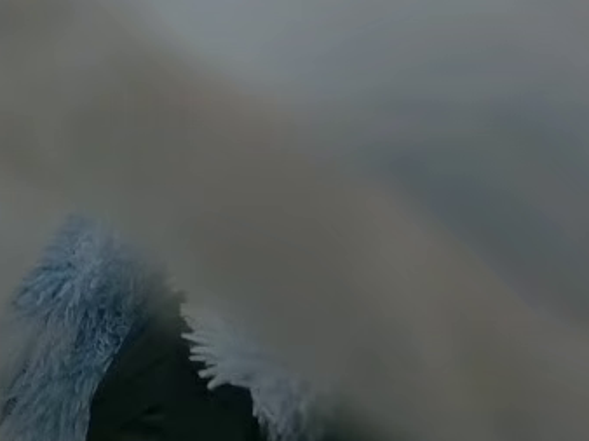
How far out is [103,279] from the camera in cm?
9.7

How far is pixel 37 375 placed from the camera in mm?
95

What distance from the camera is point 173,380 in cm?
7.1

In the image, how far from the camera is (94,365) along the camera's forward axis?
89 mm

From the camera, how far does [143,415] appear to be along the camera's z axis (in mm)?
67

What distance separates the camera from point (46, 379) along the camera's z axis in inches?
3.68

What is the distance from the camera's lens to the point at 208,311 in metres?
0.081

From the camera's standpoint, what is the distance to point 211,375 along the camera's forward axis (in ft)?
0.240

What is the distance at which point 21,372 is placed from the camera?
9.7cm
